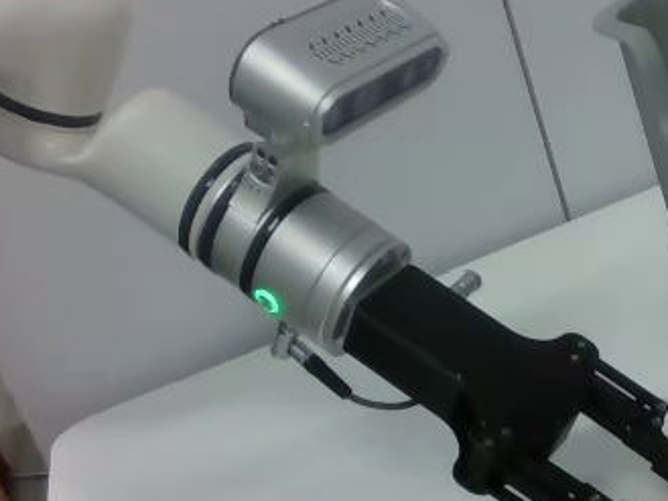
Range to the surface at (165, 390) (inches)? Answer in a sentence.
It's about 33.0in away.
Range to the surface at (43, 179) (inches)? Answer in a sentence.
It's about 32.0in away.
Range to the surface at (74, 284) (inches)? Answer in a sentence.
It's about 32.9in away.
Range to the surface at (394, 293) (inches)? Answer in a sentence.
It's about 19.8in away.
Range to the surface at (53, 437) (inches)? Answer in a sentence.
It's about 33.9in away.
